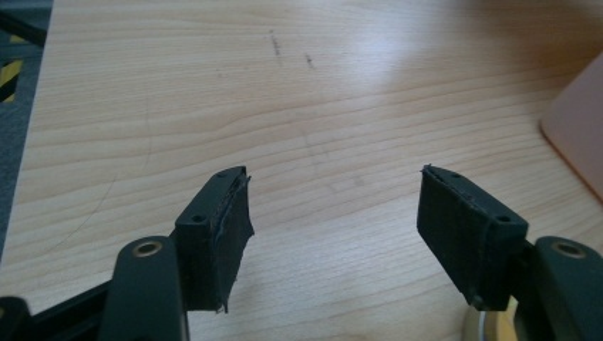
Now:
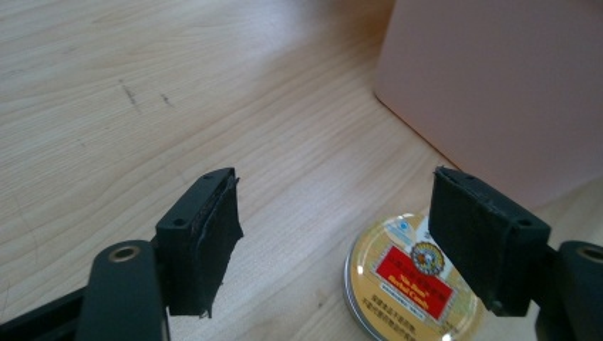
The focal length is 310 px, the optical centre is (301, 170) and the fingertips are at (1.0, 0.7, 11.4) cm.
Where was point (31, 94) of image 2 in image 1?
[191, 19]
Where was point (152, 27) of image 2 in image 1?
out of view
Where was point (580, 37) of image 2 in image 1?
out of view
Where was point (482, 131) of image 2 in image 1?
out of view
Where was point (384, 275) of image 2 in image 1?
out of view
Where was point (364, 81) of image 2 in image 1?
[529, 111]
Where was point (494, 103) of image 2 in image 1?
out of view
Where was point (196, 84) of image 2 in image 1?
[343, 56]
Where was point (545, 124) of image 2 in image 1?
out of view
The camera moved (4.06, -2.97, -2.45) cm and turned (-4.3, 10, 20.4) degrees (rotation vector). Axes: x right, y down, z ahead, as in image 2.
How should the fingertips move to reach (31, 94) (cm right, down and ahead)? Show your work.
In image 1: (191, 19)
Lens distortion: small
Corrected for the turn = (191, 19) rotated by (4.3, -10, -20.4) degrees = (62, 38)
Parallax in y = 38 - 94 = -56 px
Pixels from centre = 38 - 170 = -132 px
Depth = (focal length * move down - pixels from centre * move ahead) / parallax = (310 * (-2.97) - (-132) * (-2.45)) / (-56) = (-920.7 - 323.4) / (-56) = -1244.1 / (-56) = 22.2 cm
Right of the camera ~ -19.6 cm
Down from the camera ~ -5.5 cm
Offset = (right, down, depth) - fingertips = (-19.6, -5.5, 22.2) - (1.0, 0.7, 11.4) = (-20.6, -6.2, 10.8) cm
Between the fingers? no
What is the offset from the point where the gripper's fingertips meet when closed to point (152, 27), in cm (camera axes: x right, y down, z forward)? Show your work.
In image 1: out of view, so can't triangulate
Estimated depth ~ 27.0 cm
Right of the camera ~ -13.1 cm
Down from the camera ~ -12.6 cm
Offset = (right, down, depth) - fingertips = (-13.1, -12.6, 27.0) - (1.0, 0.7, 11.4) = (-14.1, -13.3, 15.6) cm
Between the fingers? no
